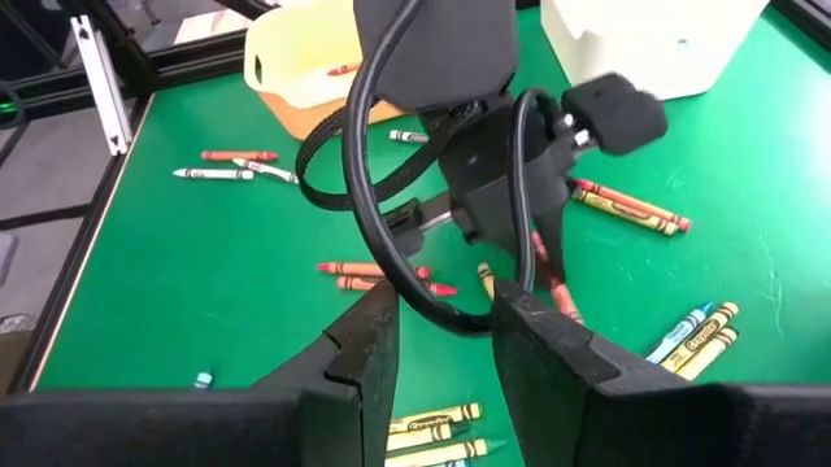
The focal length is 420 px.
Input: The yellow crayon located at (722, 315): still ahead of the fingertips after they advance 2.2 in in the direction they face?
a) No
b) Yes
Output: b
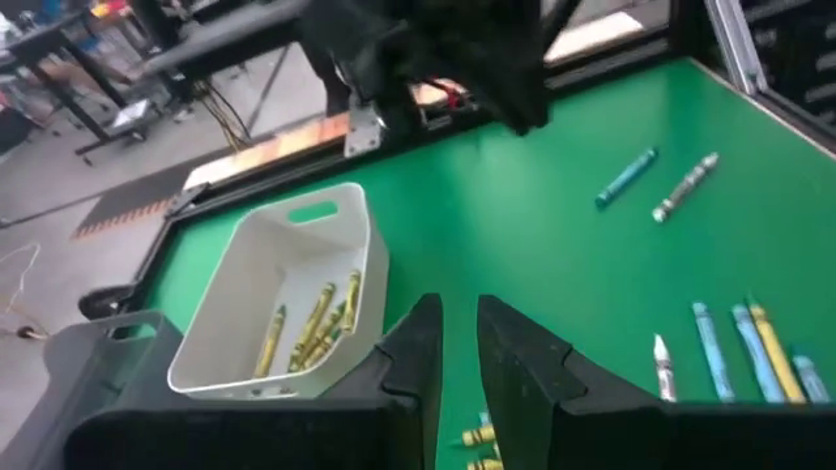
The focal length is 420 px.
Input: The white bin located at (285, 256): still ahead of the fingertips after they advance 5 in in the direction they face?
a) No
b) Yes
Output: b
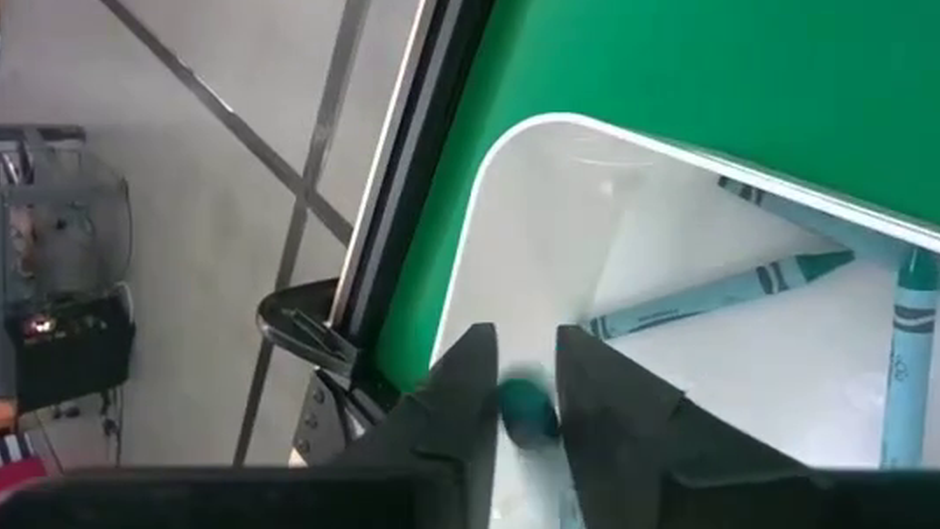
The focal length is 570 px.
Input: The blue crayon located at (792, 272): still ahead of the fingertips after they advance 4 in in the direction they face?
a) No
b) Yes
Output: a
